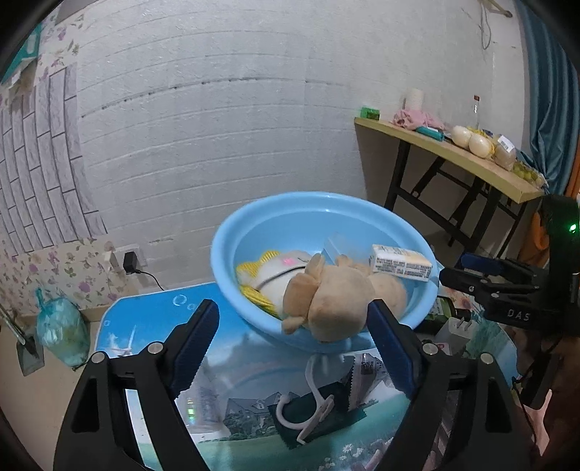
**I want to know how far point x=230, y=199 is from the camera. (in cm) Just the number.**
68.3

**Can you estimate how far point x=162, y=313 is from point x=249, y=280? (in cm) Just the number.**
16.1

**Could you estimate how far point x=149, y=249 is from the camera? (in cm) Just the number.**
66.5

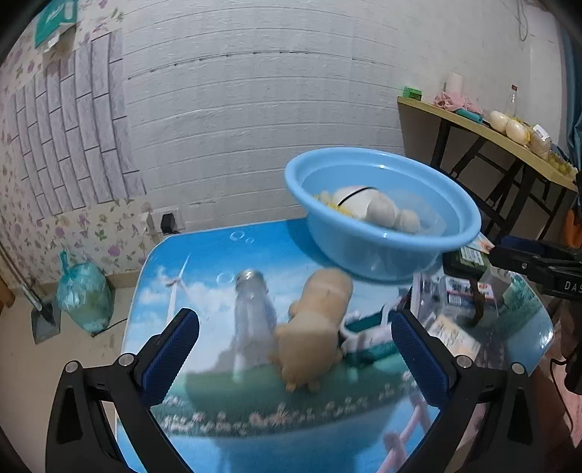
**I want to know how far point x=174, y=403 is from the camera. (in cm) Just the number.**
13.9

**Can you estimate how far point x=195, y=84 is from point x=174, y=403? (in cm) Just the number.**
69.6

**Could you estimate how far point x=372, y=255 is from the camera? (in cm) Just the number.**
21.4

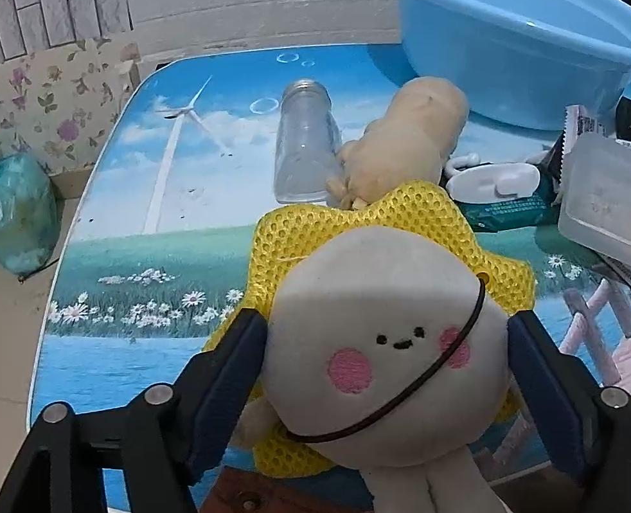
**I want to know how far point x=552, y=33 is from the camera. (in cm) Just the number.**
14.9

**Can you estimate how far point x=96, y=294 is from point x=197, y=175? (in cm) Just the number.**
9.4

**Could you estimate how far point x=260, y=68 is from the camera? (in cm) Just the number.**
30.7

